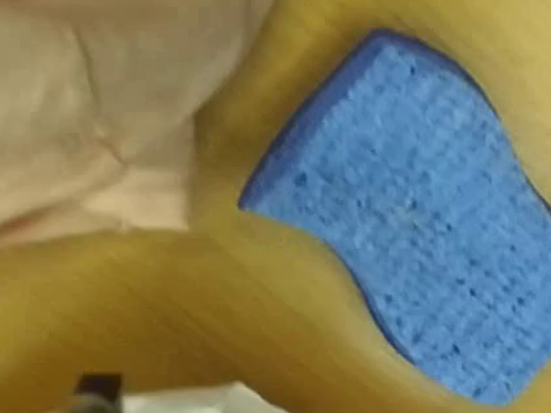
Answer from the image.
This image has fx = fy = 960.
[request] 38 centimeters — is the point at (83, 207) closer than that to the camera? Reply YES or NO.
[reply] YES
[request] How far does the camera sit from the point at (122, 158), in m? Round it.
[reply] The depth is 0.26 meters.
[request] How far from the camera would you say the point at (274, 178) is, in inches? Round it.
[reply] Looks like 11 inches.
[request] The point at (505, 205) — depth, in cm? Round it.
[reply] Estimated at 29 centimeters.
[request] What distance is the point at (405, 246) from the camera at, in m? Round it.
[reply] 0.29 meters, roughly.
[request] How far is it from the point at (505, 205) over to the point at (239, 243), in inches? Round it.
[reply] 3 inches
